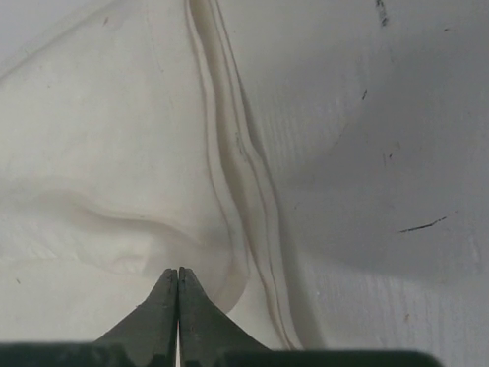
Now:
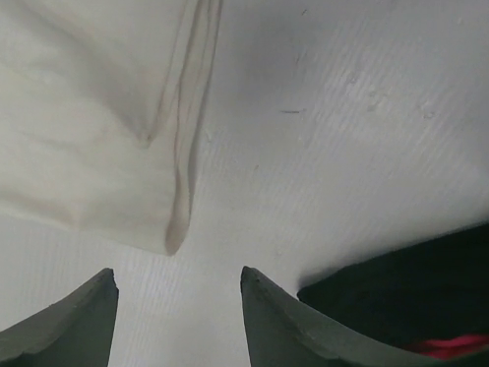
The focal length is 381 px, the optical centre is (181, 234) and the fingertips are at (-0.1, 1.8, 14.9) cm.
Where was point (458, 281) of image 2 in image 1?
out of view
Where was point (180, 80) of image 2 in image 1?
[247, 236]
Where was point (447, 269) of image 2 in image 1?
out of view
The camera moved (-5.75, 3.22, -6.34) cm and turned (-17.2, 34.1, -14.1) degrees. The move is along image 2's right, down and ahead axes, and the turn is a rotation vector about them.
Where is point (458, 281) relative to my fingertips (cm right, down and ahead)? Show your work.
In image 1: out of view, so can't triangulate
Depth ~ 21.0 cm
Right of the camera ~ 15.6 cm
Down from the camera ~ 2.6 cm
From the fingertips = (right, down, depth) - fingertips = (15.6, 2.6, 21.0) - (-0.1, 1.8, 14.9) = (15.7, 0.8, 6.1) cm
If I closed now, would that point be between the fingertips? no
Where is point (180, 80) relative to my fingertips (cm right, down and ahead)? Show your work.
In image 1: (247, 236)
Lens distortion: small
Without the rotation = (247, 236) rotated by (17.2, -34.1, 14.1) degrees = (21, 98)
Disparity in x = 21 - 180 = -159 px
Pixels from centre = 21 - 181 = -160 px
Depth = (focal length * move right - pixels from centre * move ahead) / disparity = (381 * (-5.75) - (-160) * (-6.34)) / (-159) = (-2190.75 - 1014.4) / (-159) = -3205.15 / (-159) = 20.2 cm
Right of the camera = (x - centre x) * depth / focal length = (180 - 181) * 20.2 / 381 = -0.1 cm
Down from the camera = (y - centre y) * depth / focal length = (80 - 234) * 20.2 / 381 = -8.2 cm
From the fingertips = (right, down, depth) - fingertips = (-0.1, -8.2, 20.2) - (-0.1, 1.8, 14.9) = (0.0, -10.0, 5.3) cm
If I closed now, would that point be between the fingertips? no
